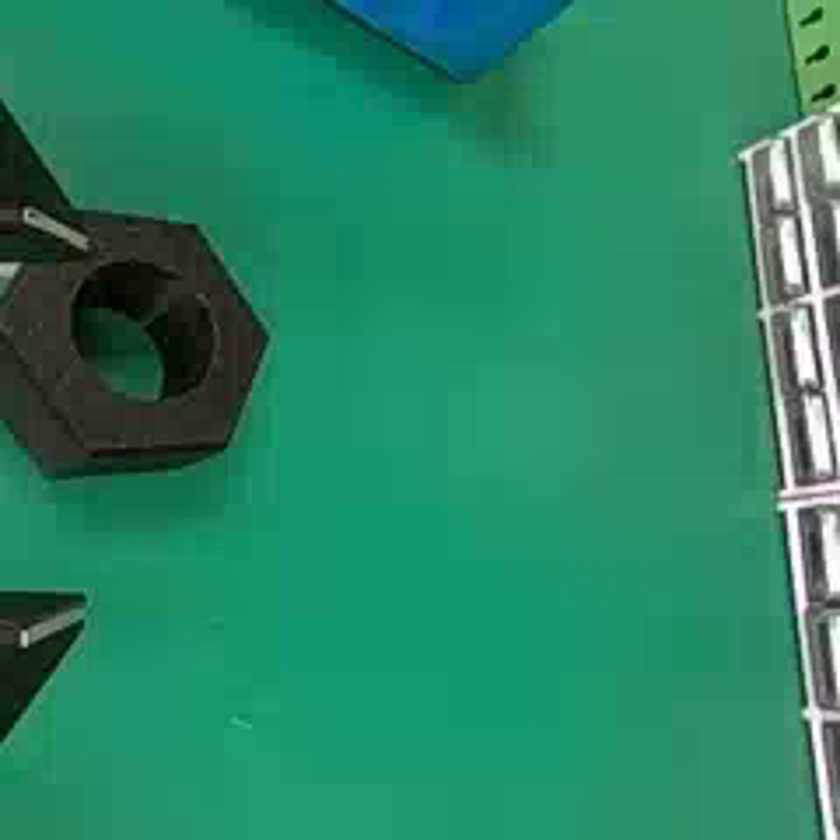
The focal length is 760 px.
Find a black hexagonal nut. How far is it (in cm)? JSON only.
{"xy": [89, 428], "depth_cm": 23.8}
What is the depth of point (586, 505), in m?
0.466
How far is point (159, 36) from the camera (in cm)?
34.2
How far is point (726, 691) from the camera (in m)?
0.522
